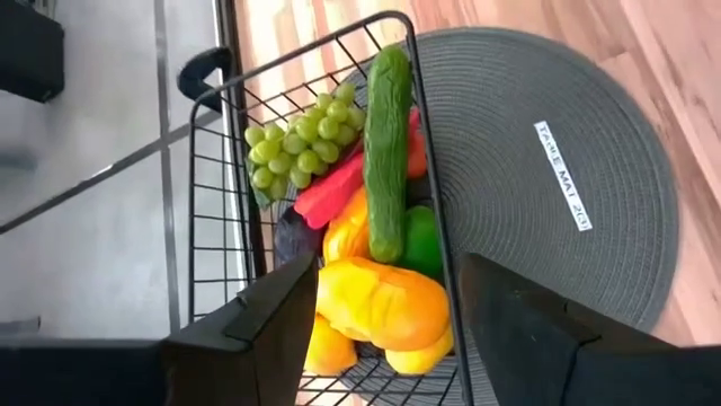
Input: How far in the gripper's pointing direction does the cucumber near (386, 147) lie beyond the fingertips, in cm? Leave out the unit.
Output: 17.4
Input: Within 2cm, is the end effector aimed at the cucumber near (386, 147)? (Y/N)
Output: Y.
